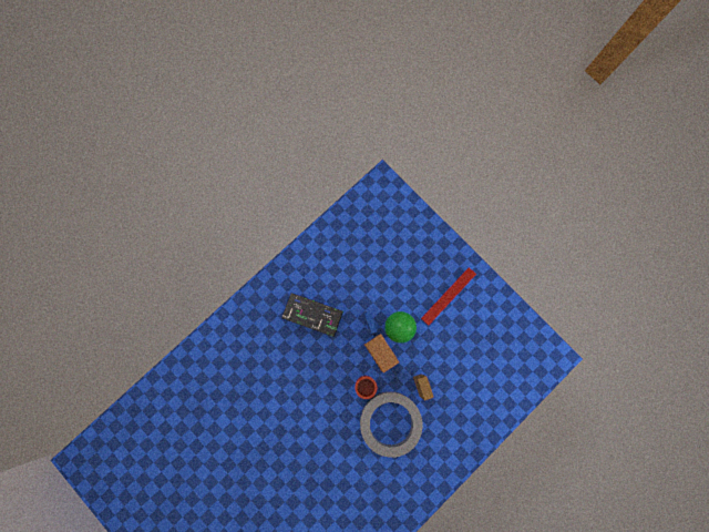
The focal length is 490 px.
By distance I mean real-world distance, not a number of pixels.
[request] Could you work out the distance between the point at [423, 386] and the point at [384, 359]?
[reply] 0.080m.
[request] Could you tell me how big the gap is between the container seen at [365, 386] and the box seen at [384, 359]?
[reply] 0.020m.
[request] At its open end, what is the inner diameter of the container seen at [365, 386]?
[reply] 0.031m.
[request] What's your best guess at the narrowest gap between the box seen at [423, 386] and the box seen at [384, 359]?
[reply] 0.042m.
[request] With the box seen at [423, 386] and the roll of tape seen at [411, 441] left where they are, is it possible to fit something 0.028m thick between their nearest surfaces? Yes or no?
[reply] No.
